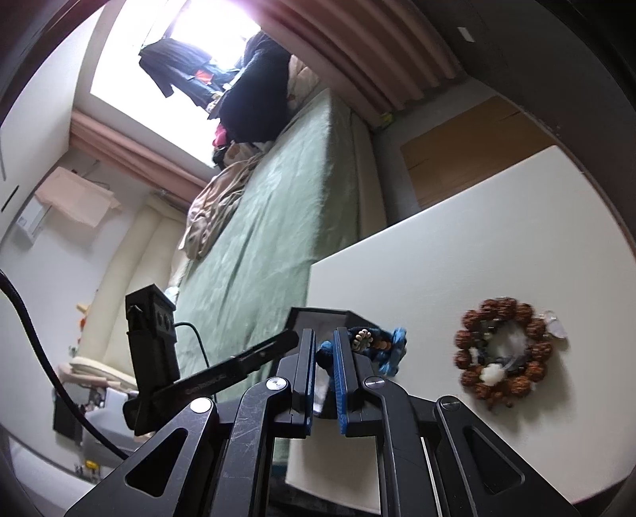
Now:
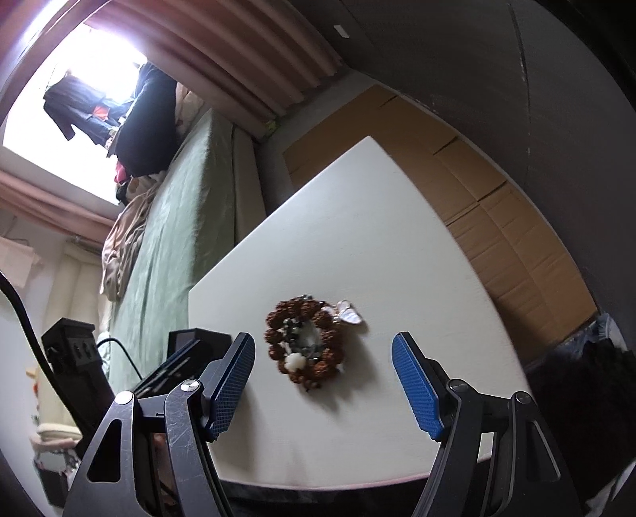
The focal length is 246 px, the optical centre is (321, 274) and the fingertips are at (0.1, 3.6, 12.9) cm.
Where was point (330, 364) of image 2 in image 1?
[532, 380]
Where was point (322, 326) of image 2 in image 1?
[537, 336]
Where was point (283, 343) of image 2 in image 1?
[473, 349]
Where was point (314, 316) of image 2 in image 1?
[532, 323]
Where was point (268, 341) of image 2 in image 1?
[459, 344]
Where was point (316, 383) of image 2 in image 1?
[510, 401]
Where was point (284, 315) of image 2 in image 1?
[491, 316]
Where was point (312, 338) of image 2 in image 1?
[504, 347]
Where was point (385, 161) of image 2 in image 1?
[577, 177]
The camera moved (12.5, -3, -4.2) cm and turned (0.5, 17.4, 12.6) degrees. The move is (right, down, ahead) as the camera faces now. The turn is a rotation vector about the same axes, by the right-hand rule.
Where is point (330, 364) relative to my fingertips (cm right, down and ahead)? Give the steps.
Same point in image 1: (532, 380)
Lens distortion: too large to triangulate
Depth ≈ 20.7 cm
Right of the camera ≈ 0.8 cm
Down from the camera ≈ 8.0 cm
Offset = (right, down, depth) - fingertips = (0.8, 8.0, 20.7) - (0.1, 3.6, 12.9) = (0.7, 4.4, 7.8) cm
If I closed now, would that point be between the fingertips? no
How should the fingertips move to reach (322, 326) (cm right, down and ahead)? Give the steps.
Same point in image 1: (537, 336)
Lens distortion: too large to triangulate
Depth ≈ 21.3 cm
Right of the camera = (x - centre x) × depth / focal length = (322 - 321) × 21.3 / 246 = 0.1 cm
Down from the camera = (y - centre y) × depth / focal length = (326 - 274) × 21.3 / 246 = 4.5 cm
Offset = (right, down, depth) - fingertips = (0.1, 4.5, 21.3) - (0.1, 3.6, 12.9) = (0.0, 0.9, 8.4) cm
If I closed now, would that point be between the fingertips? no
